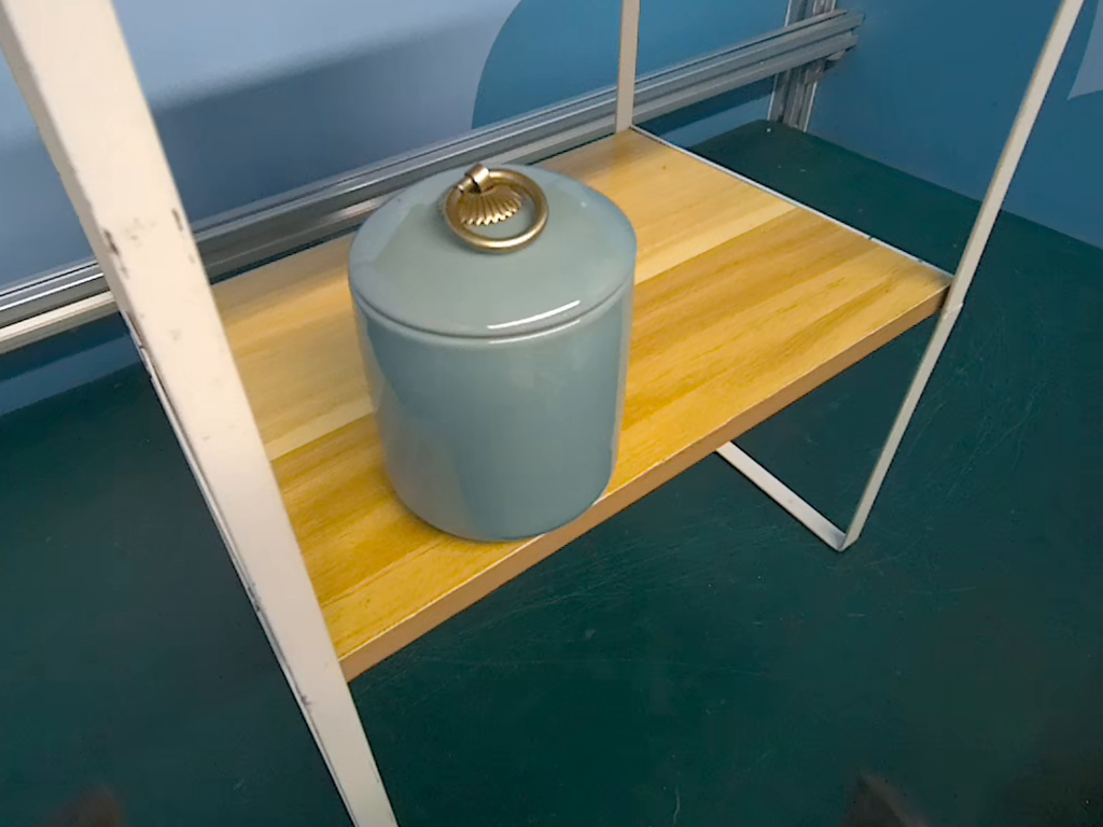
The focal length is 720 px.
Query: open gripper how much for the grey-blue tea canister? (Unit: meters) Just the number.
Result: 0.07
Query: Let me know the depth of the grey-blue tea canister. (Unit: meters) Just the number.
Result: 0.16
